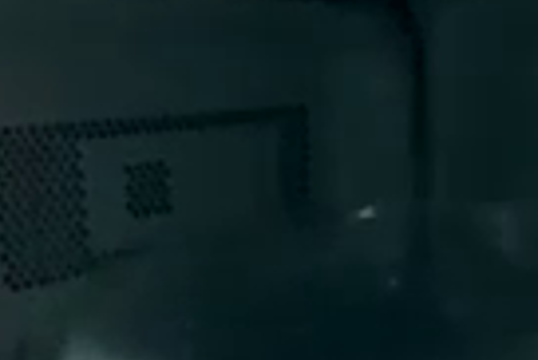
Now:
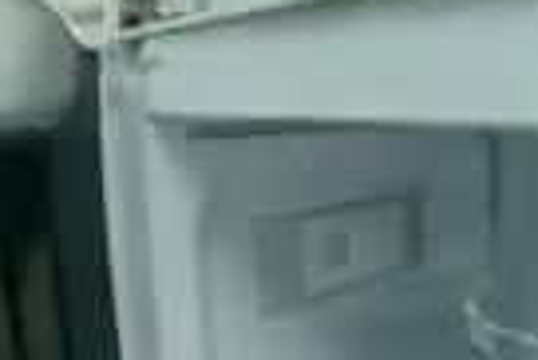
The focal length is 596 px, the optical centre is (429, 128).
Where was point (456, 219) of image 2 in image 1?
[359, 149]
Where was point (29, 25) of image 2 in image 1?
moved
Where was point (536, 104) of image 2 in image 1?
moved
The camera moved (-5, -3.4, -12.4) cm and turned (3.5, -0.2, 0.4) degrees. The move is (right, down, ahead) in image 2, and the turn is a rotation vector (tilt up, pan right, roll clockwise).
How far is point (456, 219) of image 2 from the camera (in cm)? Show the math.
Match in image 1: (359, 149)
Lens distortion: small
Corrected for the turn = (359, 149) rotated by (-3.5, 0.2, -0.4) degrees = (361, 186)
Disparity in x = 361 - 456 = -95 px
Pixels from centre = 361 - 429 = -68 px
Depth = (focal length * move right - pixels from centre * move ahead) / disparity = (596 * (-5) - (-68) * (-12.4)) / (-95) = (-2980 - 843.2) / (-95) = -3823.2 / (-95) = 40.2 cm
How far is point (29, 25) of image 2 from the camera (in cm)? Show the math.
Match in image 1: it moved, so can't triangulate
Estimated depth: about 8.8 cm
